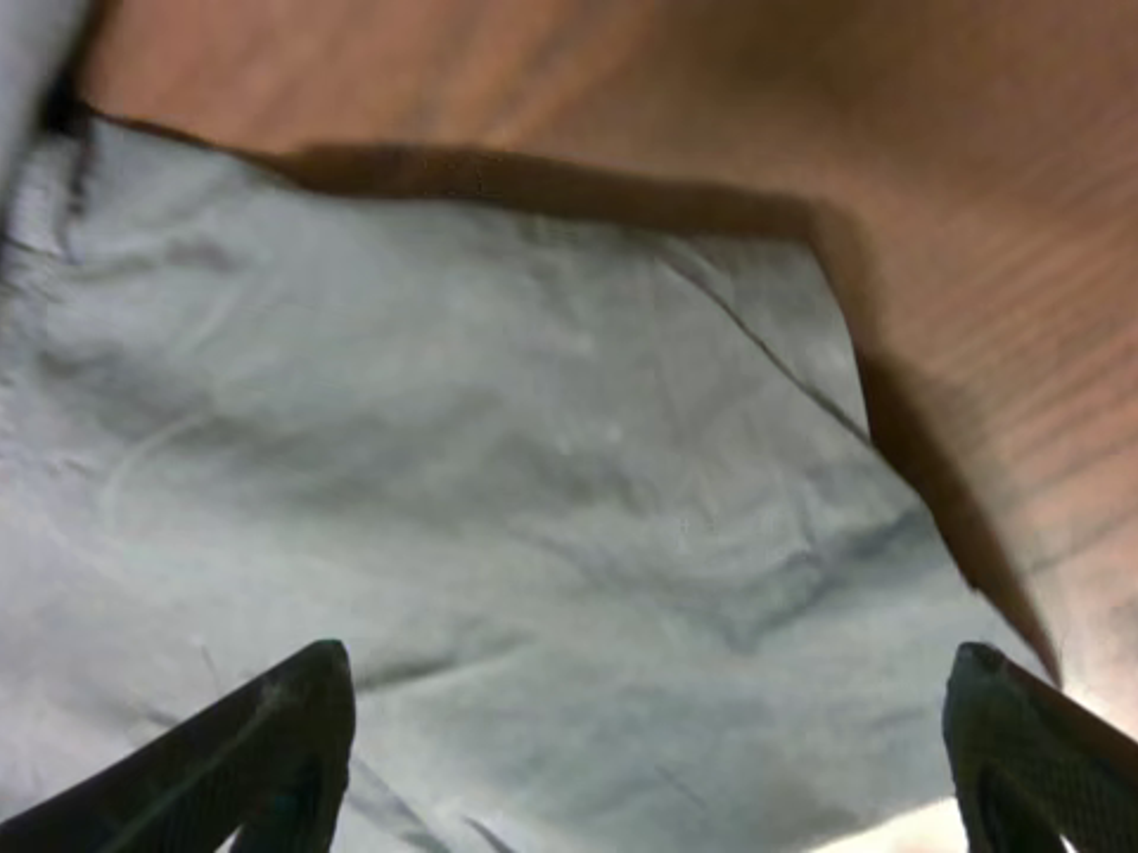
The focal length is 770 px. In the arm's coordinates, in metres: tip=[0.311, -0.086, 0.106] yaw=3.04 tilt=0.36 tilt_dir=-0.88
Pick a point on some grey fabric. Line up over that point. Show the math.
Grey fabric: at (446, 434)
Going straight down, the gripper lands at: (766, 478)
Gap right in the picture ≈ -0.096 m
Gap up in the picture ≈ 0.007 m
Picture right, in the arm's axes = (cos(yaw), sin(yaw)) = (cos(3.04), sin(3.04)) = (-0.995, 0.101)
Picture up, in the arm's axes = (-sin(yaw), cos(yaw)) = (-0.101, -0.995)
Move = gap right × picture right + gap up × picture up = -0.096 × (-0.995, 0.101) + 0.007 × (-0.101, -0.995) = (0.095, -0.017) m
Goal = tip + move = (0.311, -0.086) + (0.095, -0.017) = (0.406, -0.103) m
Distance to move = √(0.095² + (-0.017)²) = 0.097 m
Lined up to begin with (within 0.02 m)? 0.097 ≥ 0.02, so no
